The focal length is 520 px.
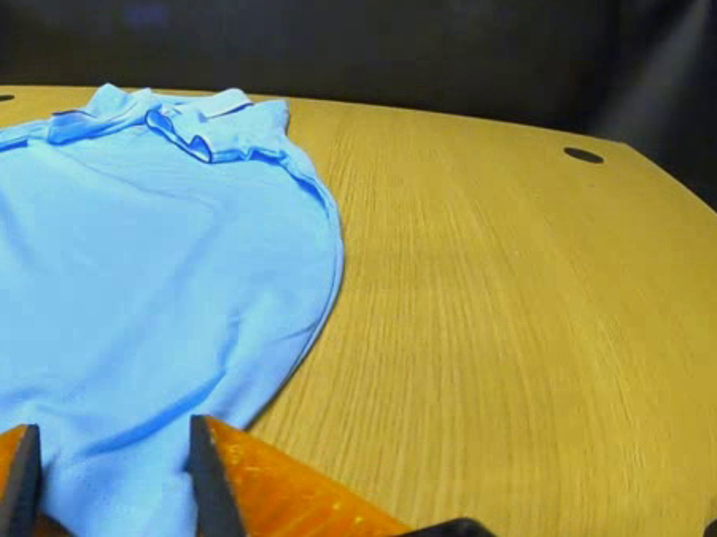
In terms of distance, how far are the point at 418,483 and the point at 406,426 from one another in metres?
0.028

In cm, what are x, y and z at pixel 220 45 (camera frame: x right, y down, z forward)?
(-18.7, -38.8, 69.4)

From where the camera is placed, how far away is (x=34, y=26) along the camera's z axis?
0.627 metres

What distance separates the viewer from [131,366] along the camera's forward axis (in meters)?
0.178

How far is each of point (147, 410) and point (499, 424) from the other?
0.438ft

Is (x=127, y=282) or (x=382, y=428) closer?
(x=382, y=428)

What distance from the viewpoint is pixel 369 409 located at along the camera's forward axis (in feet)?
0.608

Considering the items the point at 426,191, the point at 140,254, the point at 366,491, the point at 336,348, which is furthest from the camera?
the point at 426,191

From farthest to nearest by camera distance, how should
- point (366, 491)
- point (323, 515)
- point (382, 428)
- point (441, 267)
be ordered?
point (441, 267)
point (382, 428)
point (366, 491)
point (323, 515)

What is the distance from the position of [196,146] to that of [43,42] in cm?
53.0

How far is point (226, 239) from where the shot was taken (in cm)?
28.5

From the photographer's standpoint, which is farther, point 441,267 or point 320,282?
point 441,267

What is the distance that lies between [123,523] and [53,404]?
61 millimetres

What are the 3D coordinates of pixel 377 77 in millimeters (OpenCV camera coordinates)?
(50, -318, 734)

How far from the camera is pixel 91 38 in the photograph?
0.659 metres

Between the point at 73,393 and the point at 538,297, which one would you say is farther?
the point at 538,297

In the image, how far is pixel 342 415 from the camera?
0.180 metres

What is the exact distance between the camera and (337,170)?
0.423m

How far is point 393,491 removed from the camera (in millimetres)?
153

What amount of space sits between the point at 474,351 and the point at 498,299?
53mm

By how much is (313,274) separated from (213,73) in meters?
0.603

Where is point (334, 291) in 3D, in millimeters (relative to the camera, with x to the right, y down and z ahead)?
(-11, 12, 251)

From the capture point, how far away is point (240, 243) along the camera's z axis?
28.4 centimetres
